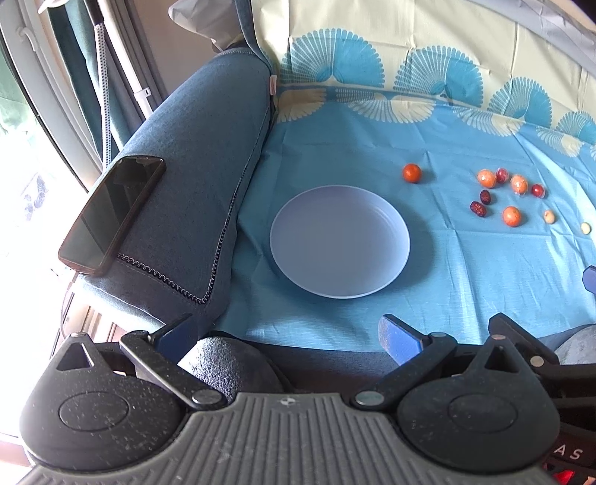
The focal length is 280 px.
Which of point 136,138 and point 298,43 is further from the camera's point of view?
point 298,43

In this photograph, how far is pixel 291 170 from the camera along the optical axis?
51.0 centimetres

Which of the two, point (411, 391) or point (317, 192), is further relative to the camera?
point (317, 192)

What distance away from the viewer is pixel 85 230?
0.237 metres

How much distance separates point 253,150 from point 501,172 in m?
0.511

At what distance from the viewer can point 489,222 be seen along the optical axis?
394mm

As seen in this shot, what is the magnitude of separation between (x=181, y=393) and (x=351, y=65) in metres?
0.735

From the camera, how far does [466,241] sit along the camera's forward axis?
380 mm

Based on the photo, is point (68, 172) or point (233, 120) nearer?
point (233, 120)

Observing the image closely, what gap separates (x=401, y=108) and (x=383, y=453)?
0.740m

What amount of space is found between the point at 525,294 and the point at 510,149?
1.344ft

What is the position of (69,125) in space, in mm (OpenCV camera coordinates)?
(-814, -454, 702)

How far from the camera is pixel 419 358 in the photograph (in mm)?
77

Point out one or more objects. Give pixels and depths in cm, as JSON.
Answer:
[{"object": "empty pale blue plate", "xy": [339, 241], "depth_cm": 40.0}, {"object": "lone small orange", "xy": [412, 172], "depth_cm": 45.7}, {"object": "black phone", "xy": [111, 212], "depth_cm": 25.2}, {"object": "blue sofa armrest", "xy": [194, 157], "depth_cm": 34.3}]

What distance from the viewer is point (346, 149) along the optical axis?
530 millimetres

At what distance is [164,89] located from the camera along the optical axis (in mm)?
863

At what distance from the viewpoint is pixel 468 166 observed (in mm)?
475

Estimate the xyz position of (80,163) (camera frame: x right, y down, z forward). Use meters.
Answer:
(-0.818, -0.335, 0.814)
